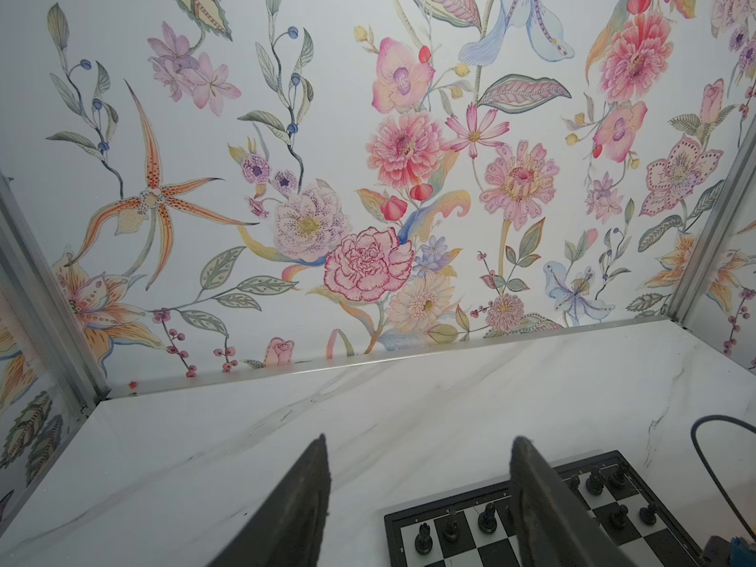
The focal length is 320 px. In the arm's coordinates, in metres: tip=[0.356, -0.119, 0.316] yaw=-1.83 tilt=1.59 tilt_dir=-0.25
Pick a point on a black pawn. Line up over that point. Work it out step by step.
Black pawn: at (423, 540)
Where the gripper would land: below the picture
Gap right in the picture ≈ 0.021 m
Gap up in the picture ≈ 0.115 m
Picture right, in the arm's axes = (cos(yaw), sin(yaw)) = (cos(-1.83), sin(-1.83)) = (-0.256, -0.967)
Picture up, in the arm's axes = (-sin(yaw), cos(yaw)) = (0.967, -0.256)
Move = gap right · picture right + gap up · picture up = 0.021 · (-0.256, -0.967) + 0.115 · (0.967, -0.256) = (0.106, -0.050) m
Goal = tip + move = (0.356, -0.119) + (0.106, -0.050) = (0.462, -0.169) m
Length of the move = √(0.106² + (-0.050)²) = 0.117 m
Lined up to begin with (within 0.02 m)? 0.117 ≥ 0.02, so no
